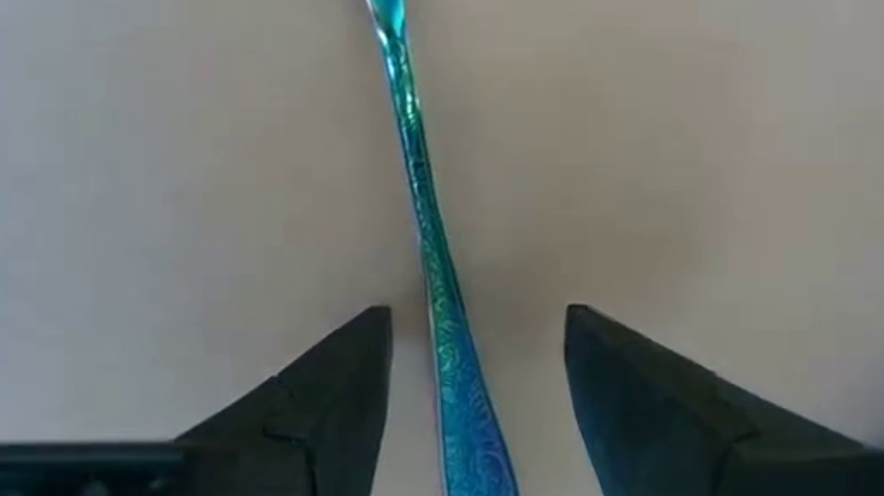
For alignment with the spoon seen at (478, 481), how much vertical motion in the tool frame does the gripper need? Tell me briefly.
1.5 inches down in the wrist view.

Depth estimate for the spoon seen at (478, 481), please. Tell me briefly.
Somewhere near 4.8 inches.

